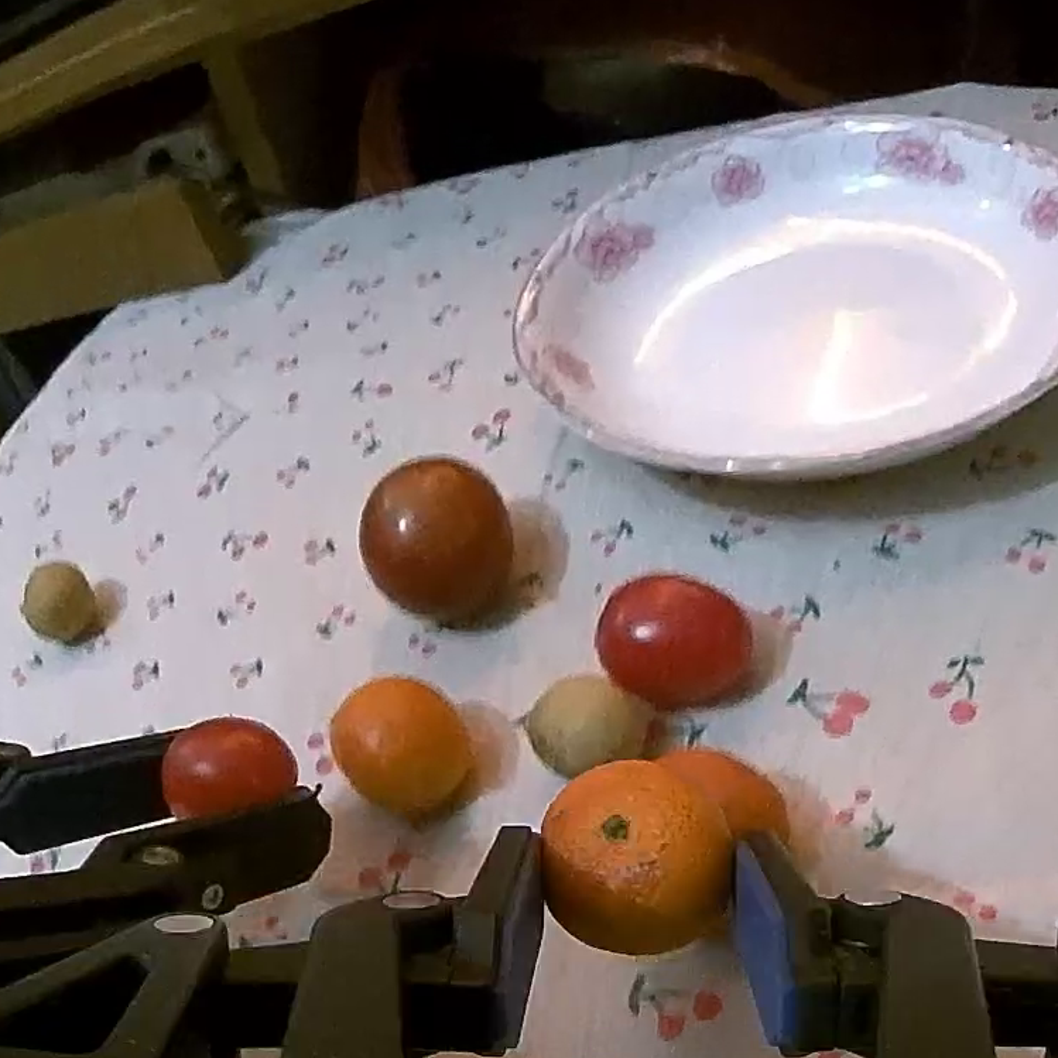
Q1. With pixel rows counted downward from the top edge, which has the smaller row number, the orange located at (634, 851) or the dark brownish tomato located at (437, 540)?
A: the orange
B: the dark brownish tomato
A1. B

Q2. To guard the dark brownish tomato located at (437, 540) against a sideways collision with the red tomato located at (674, 642), on which side of the dark brownish tomato located at (437, 540) should a bumper go, right or left?
A: left
B: right
A2. B

Q3. If the arm drove the camera straight at either of the orange located at (634, 851) or the red tomato located at (674, 642) at the same speed, which would leave more time to stop before impact?
A: the orange
B: the red tomato
A3. B

Q4. Starting a slow downward pan at the top of the picture, which would a viewer see before the other: the orange located at (634, 851) or the dark brownish tomato located at (437, 540)?
A: the orange
B: the dark brownish tomato
A4. B

